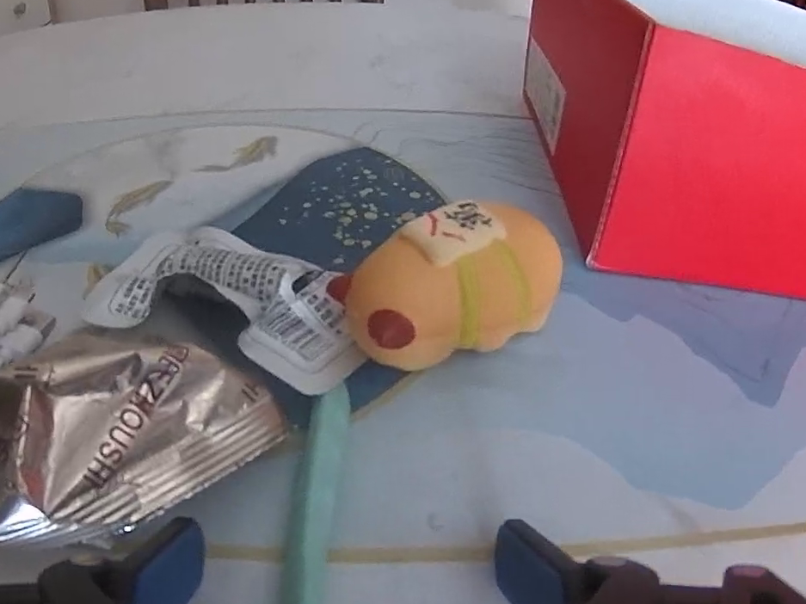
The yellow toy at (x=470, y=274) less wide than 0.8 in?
Nope.
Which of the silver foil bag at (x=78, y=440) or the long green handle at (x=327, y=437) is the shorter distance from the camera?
silver foil bag
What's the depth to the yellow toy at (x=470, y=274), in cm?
18.1
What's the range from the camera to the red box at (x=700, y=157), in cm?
20.3
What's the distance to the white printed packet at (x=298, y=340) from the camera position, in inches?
7.9
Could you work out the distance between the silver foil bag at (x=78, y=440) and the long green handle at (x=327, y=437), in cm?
7.1
